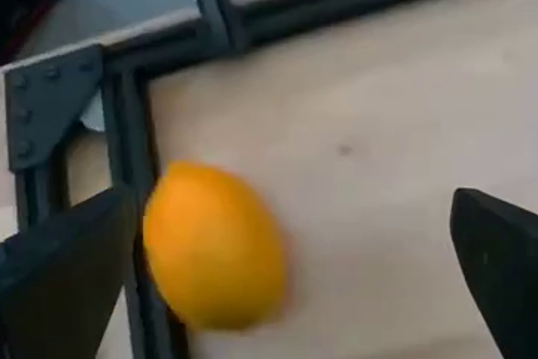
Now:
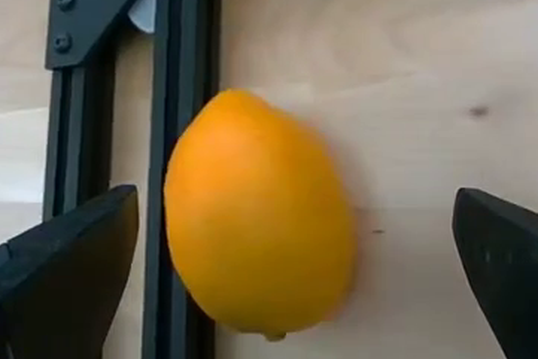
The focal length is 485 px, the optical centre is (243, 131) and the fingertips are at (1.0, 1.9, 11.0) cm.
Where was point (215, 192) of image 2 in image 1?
[190, 226]
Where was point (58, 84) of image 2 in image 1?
[22, 183]
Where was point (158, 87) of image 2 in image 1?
[116, 170]
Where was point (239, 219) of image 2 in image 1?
[210, 241]
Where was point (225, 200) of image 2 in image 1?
[198, 229]
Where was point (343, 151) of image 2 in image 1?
[262, 192]
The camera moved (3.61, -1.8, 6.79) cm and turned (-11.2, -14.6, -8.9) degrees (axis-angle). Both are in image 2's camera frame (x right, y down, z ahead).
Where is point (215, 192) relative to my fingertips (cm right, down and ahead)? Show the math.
Match in image 1: (190, 226)
Lens distortion: small
Without the rotation = (190, 226) rotated by (11.2, 14.6, 8.9) degrees = (307, 130)
Shift in x = 307 - 215 = 92 px
Pixels from centre = 307 - 243 = 64 px
Depth = (focal length * move right - pixels from centre * move ahead) / shift = (485 * 3.61 - 64 * 6.79) / 92 = (1750.85 - 434.56) / 92 = 1316.29 / 92 = 14.3 cm
Right of the camera = (x - centre x) * depth / focal length = (215 - 243) * 14.3 / 485 = -0.8 cm
Down from the camera = (y - centre y) * depth / focal length = (192 - 131) * 14.3 / 485 = 1.8 cm
Offset = (right, down, depth) - fingertips = (-0.8, 1.8, 14.3) - (1.0, 1.9, 11.0) = (-1.8, -0.1, 3.3) cm
If I closed now, would that point be between the fingertips? no
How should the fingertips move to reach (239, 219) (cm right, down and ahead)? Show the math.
Match in image 1: (210, 241)
Lens distortion: small
Without the rotation = (210, 241) rotated by (11.2, 14.6, 8.9) degrees = (325, 148)
Shift in x = 325 - 239 = 86 px
Pixels from centre = 325 - 243 = 82 px
Depth = (focal length * move right - pixels from centre * move ahead) / shift = (485 * 3.61 - 82 * 6.79) / 86 = (1750.85 - 556.78) / 86 = 1194.07 / 86 = 13.9 cm
Right of the camera = (x - centre x) * depth / focal length = (239 - 243) * 13.9 / 485 = -0.1 cm
Down from the camera = (y - centre y) * depth / focal length = (219 - 131) * 13.9 / 485 = 2.5 cm
Offset = (right, down, depth) - fingertips = (-0.1, 2.5, 13.9) - (1.0, 1.9, 11.0) = (-1.1, 0.6, 2.9) cm
If I closed now, would that point be between the fingertips? no
